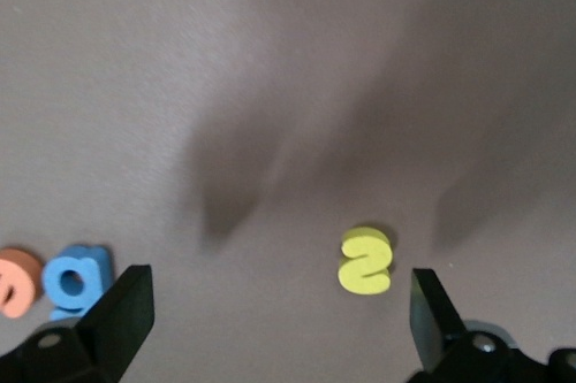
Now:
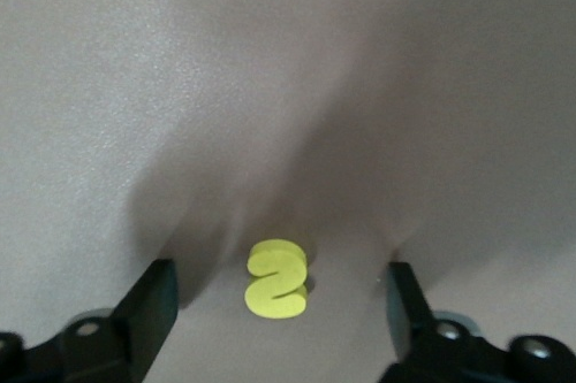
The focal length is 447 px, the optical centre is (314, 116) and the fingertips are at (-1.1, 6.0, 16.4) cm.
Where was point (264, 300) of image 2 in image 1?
[355, 279]
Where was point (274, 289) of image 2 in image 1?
[364, 269]
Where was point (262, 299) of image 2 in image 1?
[353, 278]
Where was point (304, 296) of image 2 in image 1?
[388, 276]
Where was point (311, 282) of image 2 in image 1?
[394, 263]
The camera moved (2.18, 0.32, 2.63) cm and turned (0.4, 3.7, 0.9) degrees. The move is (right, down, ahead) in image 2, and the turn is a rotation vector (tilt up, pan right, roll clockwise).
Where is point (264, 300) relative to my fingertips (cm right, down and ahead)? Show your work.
Match in image 1: (355, 279)
Lens distortion: small
Without the rotation = (355, 279) rotated by (-0.4, -3.7, -0.9) degrees = (329, 281)
Shift in x = 329 - 264 = 65 px
Pixels from centre = 329 - 314 = 15 px
Depth = (focal length · move right - pixels from centre · move ahead) / shift = (447 · 2.18 - 15 · 2.63) / 65 = (974.46 - 39.45) / 65 = 935.01 / 65 = 14.4 cm
Right of the camera = (x - centre x) · depth / focal length = (264 - 314) · 14.4 / 447 = -1.6 cm
Down from the camera = (y - centre y) · depth / focal length = (300 - 116) · 14.4 / 447 = 5.9 cm
Offset = (right, down, depth) - fingertips = (-1.6, 5.9, 14.4) - (-1.1, 6.0, 16.4) = (-0.5, -0.1, -2.0) cm
Would closing now pinch that exact spot? yes
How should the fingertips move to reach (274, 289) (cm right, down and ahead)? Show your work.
Match in image 1: (364, 269)
Lens distortion: small
Without the rotation = (364, 269) rotated by (-0.4, -3.7, -0.9) degrees = (337, 271)
Shift in x = 337 - 274 = 63 px
Pixels from centre = 337 - 314 = 23 px
Depth = (focal length · move right - pixels from centre · move ahead) / shift = (447 · 2.18 - 23 · 2.63) / 63 = (974.46 - 60.49) / 63 = 913.97 / 63 = 14.5 cm
Right of the camera = (x - centre x) · depth / focal length = (274 - 314) · 14.5 / 447 = -1.3 cm
Down from the camera = (y - centre y) · depth / focal length = (289 - 116) · 14.5 / 447 = 5.6 cm
Offset = (right, down, depth) - fingertips = (-1.3, 5.6, 14.5) - (-1.1, 6.0, 16.4) = (-0.2, -0.4, -1.9) cm
Would closing now pinch that exact spot? yes
